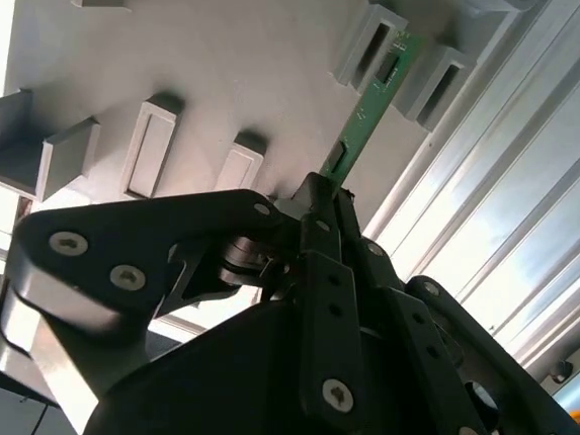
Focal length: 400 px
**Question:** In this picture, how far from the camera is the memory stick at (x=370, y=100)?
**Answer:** 0.162 m, roughly.

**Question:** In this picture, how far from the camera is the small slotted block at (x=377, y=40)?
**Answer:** 0.172 m, roughly.

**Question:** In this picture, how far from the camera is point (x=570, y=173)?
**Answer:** 0.221 m, roughly.

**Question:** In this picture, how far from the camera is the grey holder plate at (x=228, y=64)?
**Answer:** 0.195 m, roughly.

